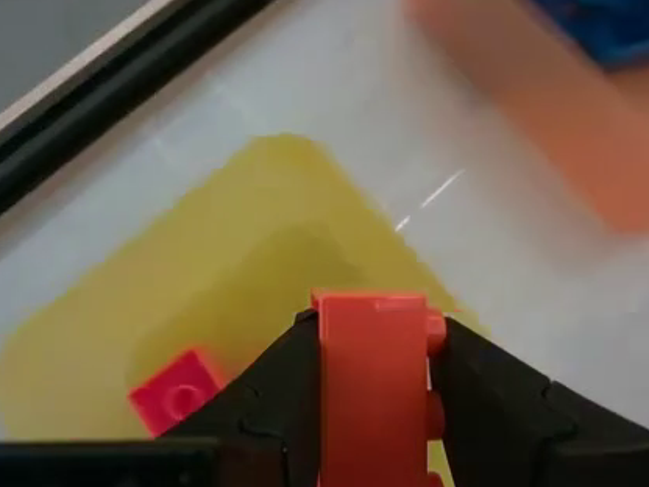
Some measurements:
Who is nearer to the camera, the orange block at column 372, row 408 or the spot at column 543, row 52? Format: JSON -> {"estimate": "orange block at column 372, row 408"}
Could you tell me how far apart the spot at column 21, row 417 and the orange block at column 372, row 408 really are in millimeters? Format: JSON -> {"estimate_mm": 194}
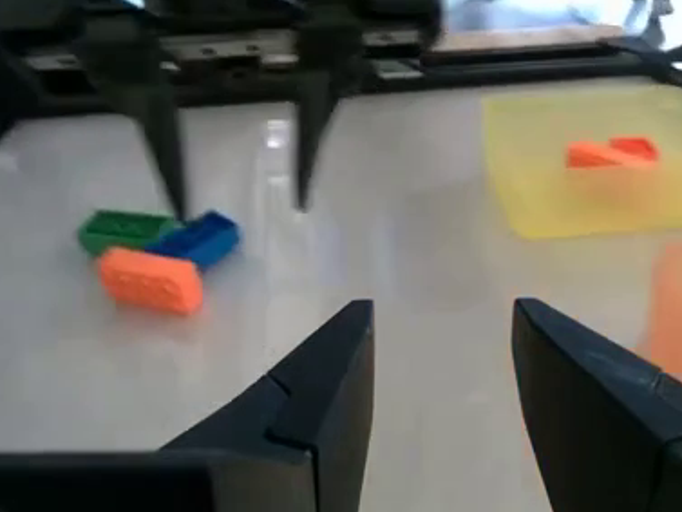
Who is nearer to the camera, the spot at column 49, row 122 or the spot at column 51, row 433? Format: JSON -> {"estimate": "spot at column 51, row 433"}
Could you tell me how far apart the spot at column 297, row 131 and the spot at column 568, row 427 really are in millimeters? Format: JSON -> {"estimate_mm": 193}
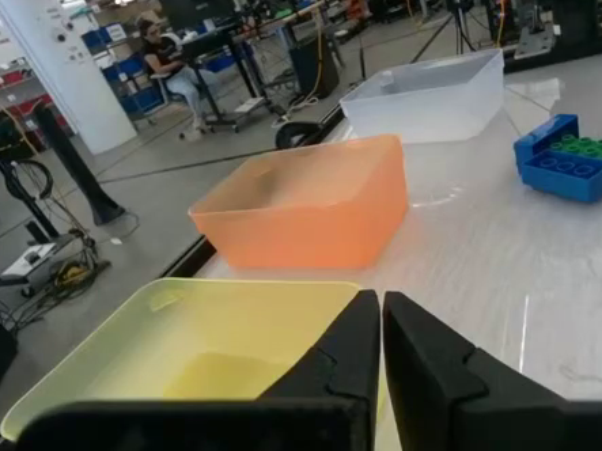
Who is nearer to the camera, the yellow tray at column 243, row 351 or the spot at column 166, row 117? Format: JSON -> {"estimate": "yellow tray at column 243, row 351"}
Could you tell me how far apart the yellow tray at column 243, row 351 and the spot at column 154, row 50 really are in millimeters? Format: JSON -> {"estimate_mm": 3817}
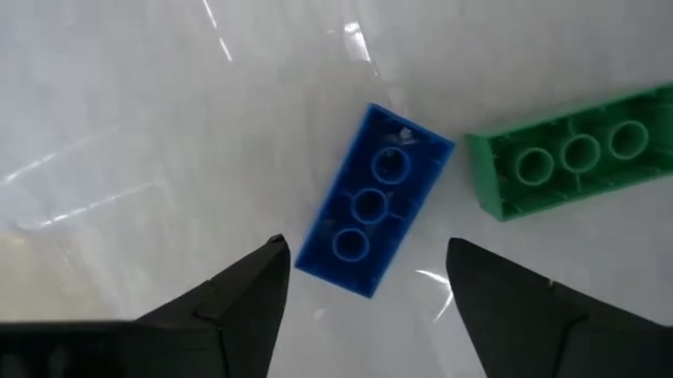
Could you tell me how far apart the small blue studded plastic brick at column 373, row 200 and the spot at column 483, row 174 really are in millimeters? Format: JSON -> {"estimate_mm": 41}
